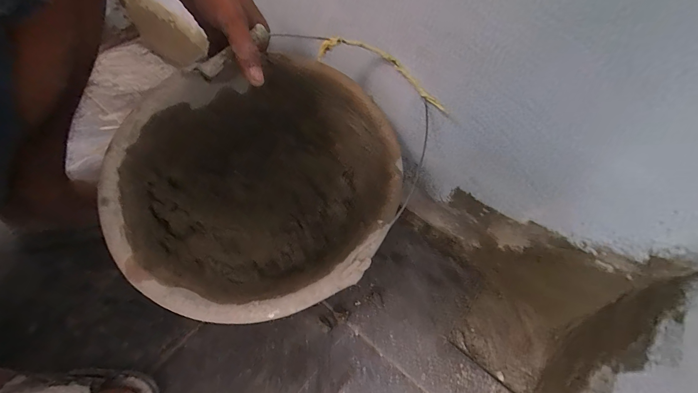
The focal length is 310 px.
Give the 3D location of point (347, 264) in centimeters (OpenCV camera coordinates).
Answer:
(-0.1, 6.6, 30.2)

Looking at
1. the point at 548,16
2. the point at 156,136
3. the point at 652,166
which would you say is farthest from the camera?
the point at 156,136

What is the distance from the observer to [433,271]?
1.611 feet

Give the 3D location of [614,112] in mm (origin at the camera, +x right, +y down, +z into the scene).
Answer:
(215, -68, 253)

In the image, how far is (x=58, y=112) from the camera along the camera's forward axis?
1.092 ft

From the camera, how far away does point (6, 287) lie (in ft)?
1.463

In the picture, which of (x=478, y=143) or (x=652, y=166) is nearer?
(x=652, y=166)

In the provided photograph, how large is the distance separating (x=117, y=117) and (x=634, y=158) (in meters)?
0.803

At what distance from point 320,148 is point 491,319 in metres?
0.357

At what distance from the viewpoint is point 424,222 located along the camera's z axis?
0.522 metres

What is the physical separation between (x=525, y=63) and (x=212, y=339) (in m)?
0.475

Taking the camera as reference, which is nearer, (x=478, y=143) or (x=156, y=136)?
(x=156, y=136)

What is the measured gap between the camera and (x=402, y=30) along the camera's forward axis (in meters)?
0.338

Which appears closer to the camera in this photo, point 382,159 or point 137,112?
point 137,112

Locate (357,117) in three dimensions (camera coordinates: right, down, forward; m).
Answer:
(0.010, -0.098, 0.386)

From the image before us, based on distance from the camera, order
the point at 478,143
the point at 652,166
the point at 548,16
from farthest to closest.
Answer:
the point at 478,143
the point at 652,166
the point at 548,16

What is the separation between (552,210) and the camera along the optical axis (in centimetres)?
35.3

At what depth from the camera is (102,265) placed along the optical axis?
17.39 inches

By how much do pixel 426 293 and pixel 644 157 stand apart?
0.303 metres

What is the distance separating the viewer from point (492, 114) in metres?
0.320

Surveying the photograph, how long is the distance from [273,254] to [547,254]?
13.88 inches

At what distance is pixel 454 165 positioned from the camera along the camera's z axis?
1.322 ft

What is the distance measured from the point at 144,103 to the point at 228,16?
0.111 metres
